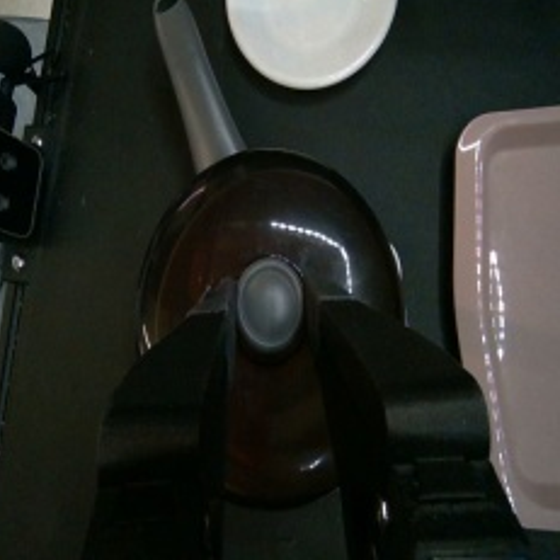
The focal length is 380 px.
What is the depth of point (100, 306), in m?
0.232
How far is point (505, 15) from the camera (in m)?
0.222
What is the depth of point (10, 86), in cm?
24.0
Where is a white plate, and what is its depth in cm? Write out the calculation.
Position in the image: (304, 13)
Edge pixels: (229, 14), (393, 14)
Size in the image = 393 - 229 = 164 px
Actual size ≈ 10.0 cm
Distance = focal length · actual size / size in the image = 380 · 10.0 / 164 = 23.2 cm
